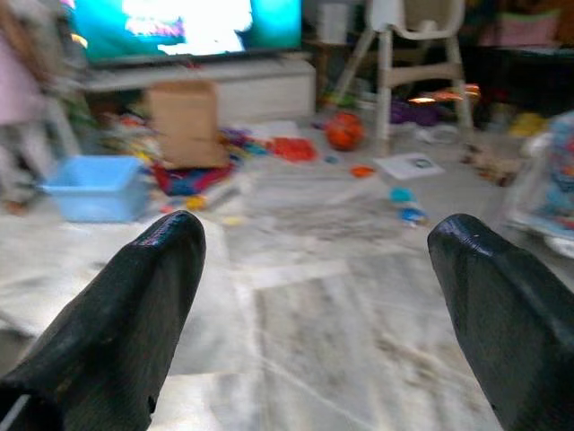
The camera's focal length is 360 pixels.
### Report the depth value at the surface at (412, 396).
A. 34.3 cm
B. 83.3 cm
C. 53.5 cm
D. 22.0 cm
B. 83.3 cm

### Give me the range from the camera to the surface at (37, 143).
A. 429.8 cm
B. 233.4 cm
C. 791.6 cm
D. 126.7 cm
D. 126.7 cm

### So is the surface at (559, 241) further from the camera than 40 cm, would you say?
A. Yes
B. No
A. Yes

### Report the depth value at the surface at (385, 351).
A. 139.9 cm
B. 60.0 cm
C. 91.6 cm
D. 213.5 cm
C. 91.6 cm

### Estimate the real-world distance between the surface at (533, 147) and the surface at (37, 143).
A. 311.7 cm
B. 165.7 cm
B. 165.7 cm

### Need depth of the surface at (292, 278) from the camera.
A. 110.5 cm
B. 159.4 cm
A. 110.5 cm

